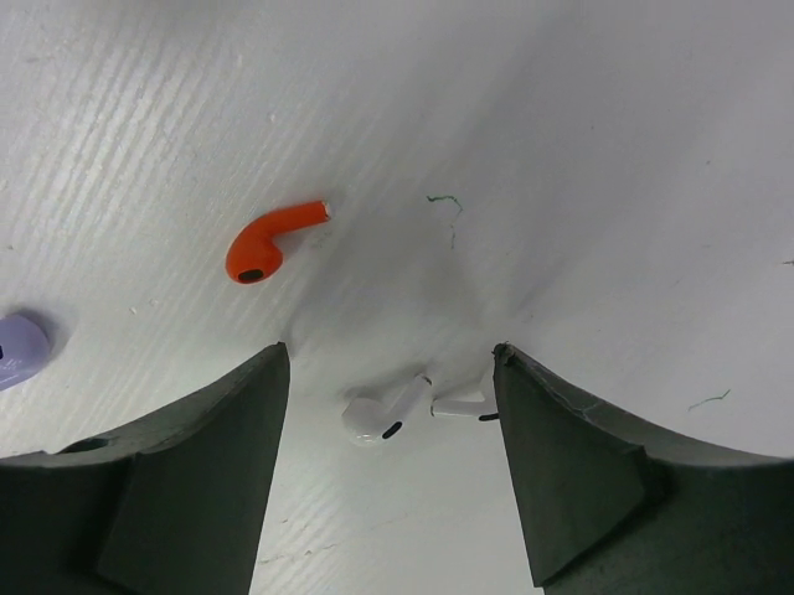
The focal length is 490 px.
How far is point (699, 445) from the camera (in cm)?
7.5
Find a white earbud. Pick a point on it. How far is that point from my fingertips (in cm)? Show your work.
Where the fingertips would meet: pixel (391, 353), depth: about 14.9 cm
White earbud: pixel (370, 424), depth: about 16.0 cm
Forward = object depth - fingertip depth = 16.0 - 14.9 = 1.1 cm
Right of the fingertips: about -0.7 cm
Down from the fingertips: about 2.5 cm
Distance = sqrt(forward^2 + right^2 + down^2) = sqrt(1.1^2 + (-0.7)^2 + 2.5^2) = 2.8 cm
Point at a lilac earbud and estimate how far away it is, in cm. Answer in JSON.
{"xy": [22, 341], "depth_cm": 13.4}
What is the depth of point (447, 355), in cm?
16.3
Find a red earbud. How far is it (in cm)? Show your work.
Location: (254, 257)
Edges: (231, 278), (307, 203)
Span in the image = sqrt((307 - 231)^2 + (278 - 203)^2) = 107 px
True span: about 2.9 cm
Distance from the camera = focal length * true span / span in the image = 490 * 2.9 / 107 = 13.3 cm
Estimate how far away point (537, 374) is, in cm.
11.4
